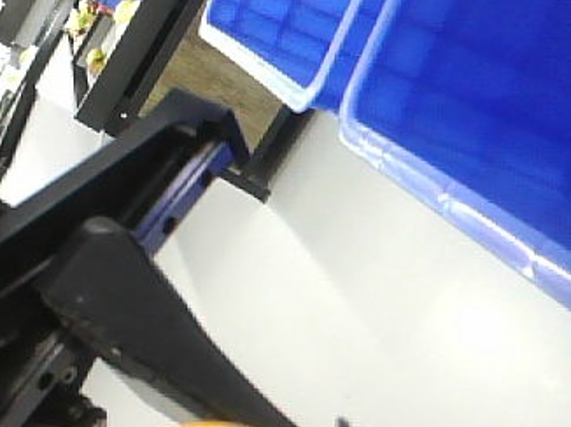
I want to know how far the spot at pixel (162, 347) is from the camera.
16.0 cm.
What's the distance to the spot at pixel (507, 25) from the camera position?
48.1 cm.
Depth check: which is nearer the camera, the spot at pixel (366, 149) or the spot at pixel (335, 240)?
The spot at pixel (366, 149).
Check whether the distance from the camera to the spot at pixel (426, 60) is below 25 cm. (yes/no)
No.
